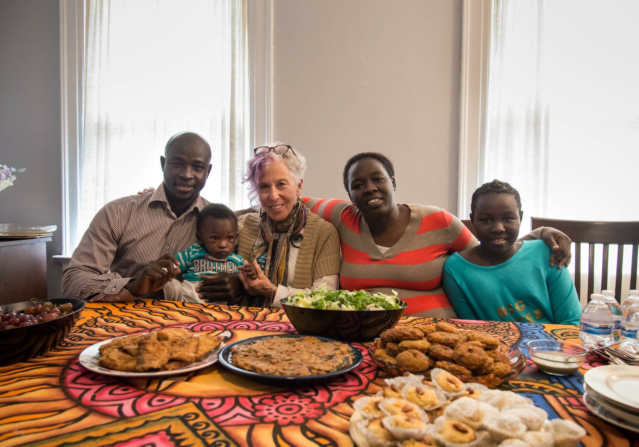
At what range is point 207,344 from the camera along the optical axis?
105 centimetres

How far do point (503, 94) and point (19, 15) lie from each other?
449 centimetres

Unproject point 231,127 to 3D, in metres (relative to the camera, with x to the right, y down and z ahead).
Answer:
(-0.81, -0.88, 3.69)

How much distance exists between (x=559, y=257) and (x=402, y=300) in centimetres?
75

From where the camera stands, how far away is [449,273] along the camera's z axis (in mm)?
2006

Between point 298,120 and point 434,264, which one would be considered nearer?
point 434,264

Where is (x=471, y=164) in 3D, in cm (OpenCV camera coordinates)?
(126, -49, 331)

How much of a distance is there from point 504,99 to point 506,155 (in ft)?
1.49

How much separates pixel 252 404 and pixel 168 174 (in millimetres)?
1720

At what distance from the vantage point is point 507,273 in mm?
1899

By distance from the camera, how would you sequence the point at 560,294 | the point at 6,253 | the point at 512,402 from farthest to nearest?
the point at 6,253
the point at 560,294
the point at 512,402

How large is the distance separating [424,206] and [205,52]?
2.69 meters

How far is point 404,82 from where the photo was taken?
11.1 feet

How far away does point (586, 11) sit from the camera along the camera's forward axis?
3.18m

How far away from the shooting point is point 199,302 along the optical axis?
204 cm

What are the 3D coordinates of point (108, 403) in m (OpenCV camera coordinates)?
(-0.42, 0.36, 0.80)

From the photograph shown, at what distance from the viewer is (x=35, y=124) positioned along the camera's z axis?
12.6ft

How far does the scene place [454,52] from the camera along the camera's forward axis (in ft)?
10.8

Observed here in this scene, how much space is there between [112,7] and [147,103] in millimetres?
956

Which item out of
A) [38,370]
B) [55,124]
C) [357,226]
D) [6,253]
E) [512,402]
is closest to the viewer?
[512,402]

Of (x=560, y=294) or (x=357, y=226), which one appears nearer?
(x=560, y=294)

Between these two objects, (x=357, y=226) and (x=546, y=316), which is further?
(x=357, y=226)

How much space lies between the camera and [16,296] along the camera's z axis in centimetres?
327
